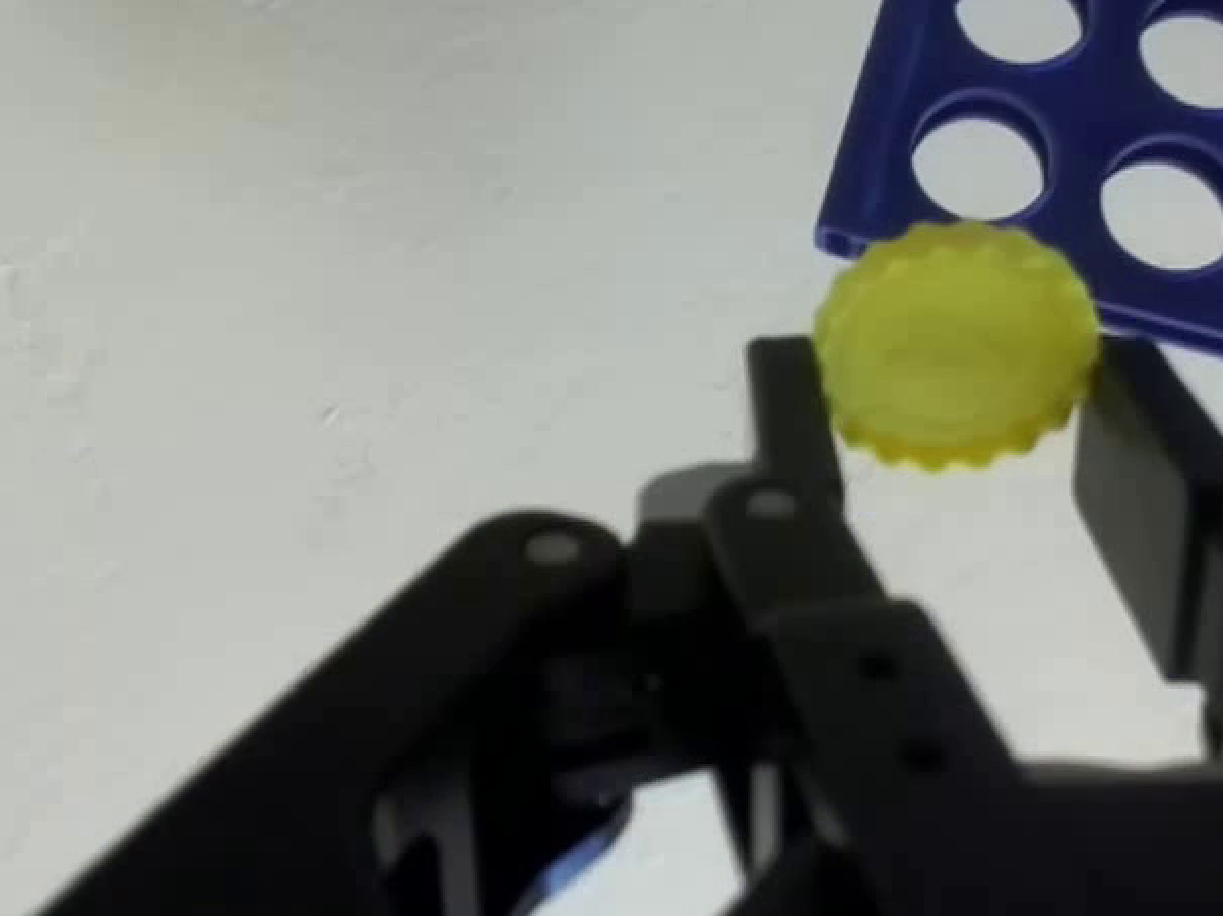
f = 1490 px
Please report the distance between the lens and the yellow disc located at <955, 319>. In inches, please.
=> 6.2
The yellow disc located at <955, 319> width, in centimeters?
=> 3.0
